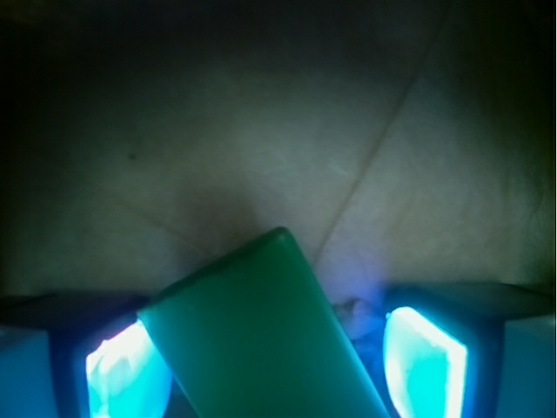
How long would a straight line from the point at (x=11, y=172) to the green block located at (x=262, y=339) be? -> 3.1 inches
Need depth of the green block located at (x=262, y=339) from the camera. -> 1.8 inches
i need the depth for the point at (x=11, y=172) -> 2.9 inches
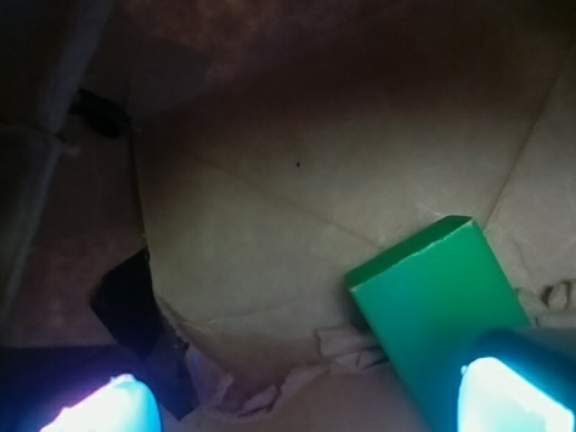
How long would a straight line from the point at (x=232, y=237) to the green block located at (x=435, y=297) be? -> 2.3 inches
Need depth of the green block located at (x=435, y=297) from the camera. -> 3.2 inches
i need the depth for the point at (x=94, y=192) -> 4.4 inches
